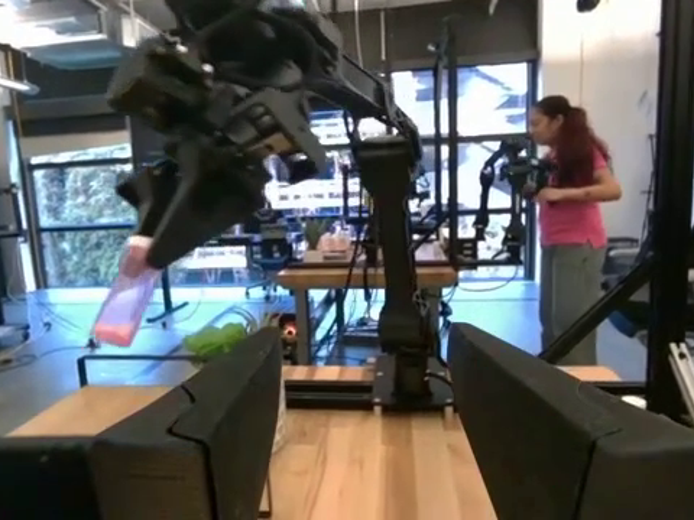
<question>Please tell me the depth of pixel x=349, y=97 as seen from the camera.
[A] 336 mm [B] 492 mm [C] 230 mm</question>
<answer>[B]</answer>
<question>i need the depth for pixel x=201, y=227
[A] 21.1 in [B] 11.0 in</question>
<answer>[B]</answer>
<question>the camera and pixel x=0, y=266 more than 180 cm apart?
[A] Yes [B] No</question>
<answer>[A]</answer>
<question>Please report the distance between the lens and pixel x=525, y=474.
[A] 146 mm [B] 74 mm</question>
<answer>[B]</answer>
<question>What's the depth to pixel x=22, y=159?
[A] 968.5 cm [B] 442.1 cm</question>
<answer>[B]</answer>
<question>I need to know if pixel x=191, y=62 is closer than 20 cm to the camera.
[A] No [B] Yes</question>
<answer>[A]</answer>
